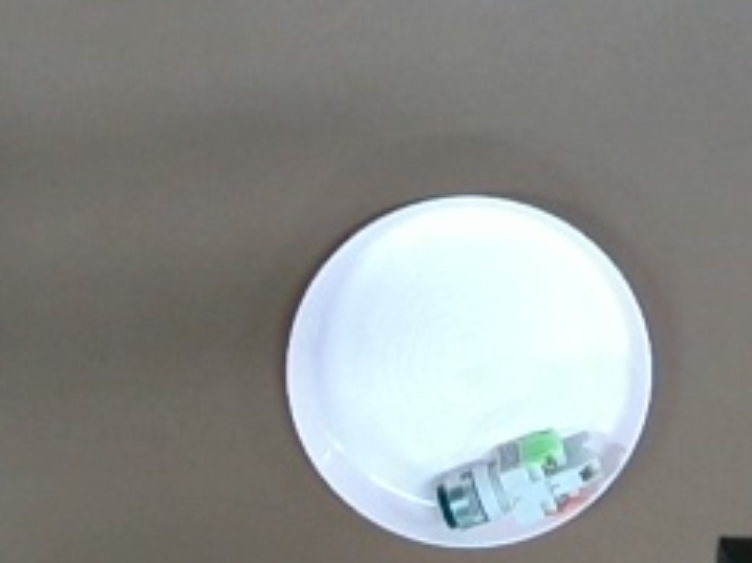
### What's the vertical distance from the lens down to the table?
The lens's height over the table is 61.0 centimeters.

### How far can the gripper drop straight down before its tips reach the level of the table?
To bring its tips level with the table, the hand must descend 45.5 centimeters.

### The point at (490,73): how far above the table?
The point at (490,73) is 0.0 centimeters above the table.

